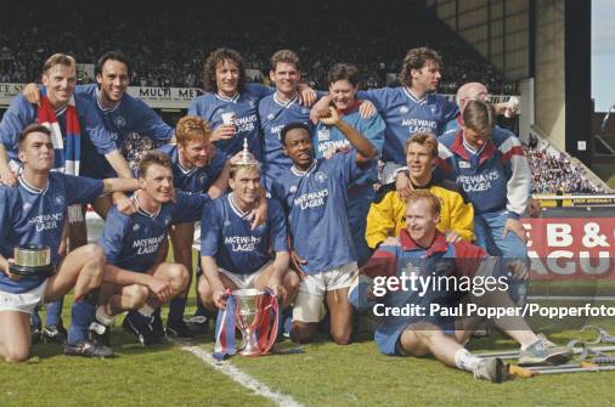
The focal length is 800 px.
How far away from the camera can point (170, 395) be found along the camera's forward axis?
4312 mm

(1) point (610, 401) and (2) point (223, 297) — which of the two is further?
(2) point (223, 297)

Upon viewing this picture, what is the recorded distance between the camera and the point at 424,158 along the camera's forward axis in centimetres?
540

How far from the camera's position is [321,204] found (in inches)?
233

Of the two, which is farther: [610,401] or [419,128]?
[419,128]

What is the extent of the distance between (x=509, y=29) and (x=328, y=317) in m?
36.5

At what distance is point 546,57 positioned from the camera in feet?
126

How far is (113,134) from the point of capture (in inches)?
258

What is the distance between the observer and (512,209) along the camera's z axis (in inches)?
241

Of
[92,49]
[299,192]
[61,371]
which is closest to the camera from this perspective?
[61,371]

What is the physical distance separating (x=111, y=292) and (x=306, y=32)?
35846mm

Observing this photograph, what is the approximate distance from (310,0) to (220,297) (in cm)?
3927

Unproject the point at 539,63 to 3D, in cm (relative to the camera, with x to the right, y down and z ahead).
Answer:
(1108, -669, 3876)

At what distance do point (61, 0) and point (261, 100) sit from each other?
111ft

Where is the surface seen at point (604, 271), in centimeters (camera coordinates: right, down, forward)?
(330, 76, 897)

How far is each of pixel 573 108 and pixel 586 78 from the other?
149cm

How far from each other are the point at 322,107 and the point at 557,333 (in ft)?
8.23

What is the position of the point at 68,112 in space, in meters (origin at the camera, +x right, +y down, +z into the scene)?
(-1.84, -0.70, 6.16)

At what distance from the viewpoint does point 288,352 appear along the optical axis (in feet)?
17.9

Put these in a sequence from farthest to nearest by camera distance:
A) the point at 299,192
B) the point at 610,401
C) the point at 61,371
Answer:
the point at 299,192
the point at 61,371
the point at 610,401

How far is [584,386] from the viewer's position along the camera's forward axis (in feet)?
14.4

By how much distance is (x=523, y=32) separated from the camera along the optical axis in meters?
39.0

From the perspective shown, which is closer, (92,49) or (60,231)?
(60,231)
